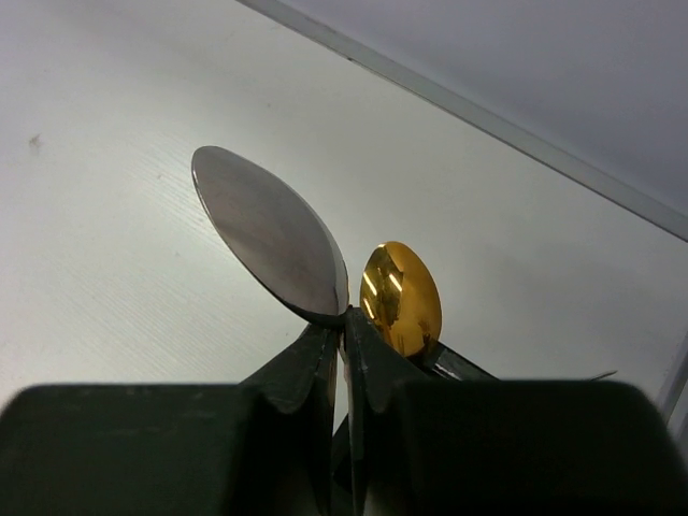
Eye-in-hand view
Input: At which pixel can you see a gold spoon, and how far away, in metres? Answer in JSON.
Output: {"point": [400, 296], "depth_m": 0.214}
Input: How far does the camera sit from the spot at 204,271? In metres, please. Answer in JSON.
Output: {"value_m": 0.386}
Input: Point to a silver spoon. Answer in JSON.
Output: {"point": [271, 230]}
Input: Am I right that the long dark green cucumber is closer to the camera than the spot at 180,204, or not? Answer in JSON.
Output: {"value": null}
